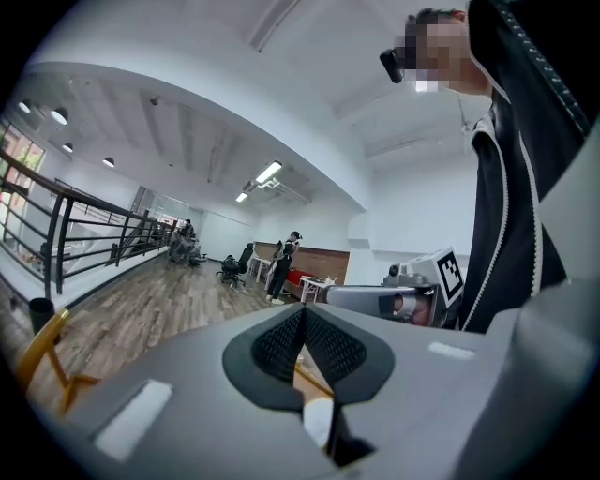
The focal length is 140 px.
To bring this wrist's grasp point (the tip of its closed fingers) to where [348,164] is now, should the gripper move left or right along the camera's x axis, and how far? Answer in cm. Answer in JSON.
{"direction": "right", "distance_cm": 69.5}

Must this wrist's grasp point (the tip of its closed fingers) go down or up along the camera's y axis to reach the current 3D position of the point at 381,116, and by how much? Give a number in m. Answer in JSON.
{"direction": "up", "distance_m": 1.835}

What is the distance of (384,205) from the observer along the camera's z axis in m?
2.177

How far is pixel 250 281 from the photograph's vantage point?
4.129 meters

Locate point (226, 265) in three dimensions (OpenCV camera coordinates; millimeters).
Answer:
(-2022, 826, 3494)

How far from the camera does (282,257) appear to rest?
116.80 inches

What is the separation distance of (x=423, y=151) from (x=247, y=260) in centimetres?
444.1

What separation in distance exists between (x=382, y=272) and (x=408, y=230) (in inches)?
29.77

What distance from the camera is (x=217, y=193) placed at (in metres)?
5.251

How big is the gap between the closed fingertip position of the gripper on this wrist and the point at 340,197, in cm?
214.0

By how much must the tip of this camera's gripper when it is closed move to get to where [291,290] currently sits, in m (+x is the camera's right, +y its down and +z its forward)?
(-0.298, 1.457, 3.603)

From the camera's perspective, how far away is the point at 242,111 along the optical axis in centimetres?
99.6

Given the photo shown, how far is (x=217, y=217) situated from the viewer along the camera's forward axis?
519.7 cm

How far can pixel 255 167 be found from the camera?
12.497ft

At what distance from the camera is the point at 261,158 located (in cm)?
337.8

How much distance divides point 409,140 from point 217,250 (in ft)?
21.262

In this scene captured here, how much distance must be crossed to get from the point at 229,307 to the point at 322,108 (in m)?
3.363

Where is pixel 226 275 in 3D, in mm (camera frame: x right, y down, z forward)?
(-2086, 1113, 3572)

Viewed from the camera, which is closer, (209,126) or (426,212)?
(426,212)

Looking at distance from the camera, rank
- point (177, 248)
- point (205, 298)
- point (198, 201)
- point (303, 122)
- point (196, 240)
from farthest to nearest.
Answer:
point (198, 201), point (196, 240), point (177, 248), point (205, 298), point (303, 122)

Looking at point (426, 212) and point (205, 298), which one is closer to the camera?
point (426, 212)

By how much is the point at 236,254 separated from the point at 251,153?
394.9 centimetres

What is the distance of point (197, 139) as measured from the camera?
2.911 metres

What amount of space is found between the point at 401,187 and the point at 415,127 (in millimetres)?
1001

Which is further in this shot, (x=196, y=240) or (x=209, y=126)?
(x=196, y=240)

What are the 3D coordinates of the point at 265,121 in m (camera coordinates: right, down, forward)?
(-0.353, -1.121, 1.148)

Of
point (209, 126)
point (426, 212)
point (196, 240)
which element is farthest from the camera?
point (196, 240)
